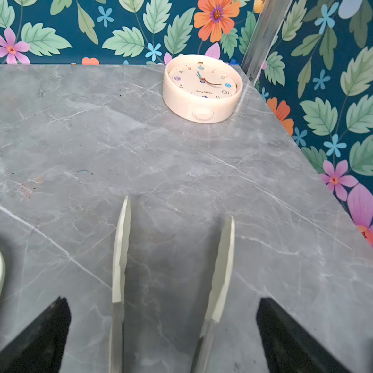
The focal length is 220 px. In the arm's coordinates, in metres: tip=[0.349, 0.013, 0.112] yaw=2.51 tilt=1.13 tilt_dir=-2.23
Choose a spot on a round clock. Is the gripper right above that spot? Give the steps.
Round clock: at (202, 87)
Where the gripper would land: (150, 334)
Offset right in the image ≈ 0.071 m
Offset up in the image ≈ 0.299 m
Image right, in the arm's axes = (cos(yaw), sin(yaw)) = (cos(2.51), sin(2.51)) = (-0.807, 0.590)
Image up, in the arm's axes = (-sin(yaw), cos(yaw)) = (-0.590, -0.807)
Move = offset right · image right + offset up · image up = 0.071 · (-0.807, 0.590) + 0.299 · (-0.590, -0.807) = (-0.234, -0.199) m
Target = tip + move = (0.349, 0.013) + (-0.234, -0.199) = (0.115, -0.186) m
Distance to move = √((-0.234)² + (-0.199)²) = 0.307 m
Lined up (within 0.02 m)? 0.307 ≥ 0.02, so no
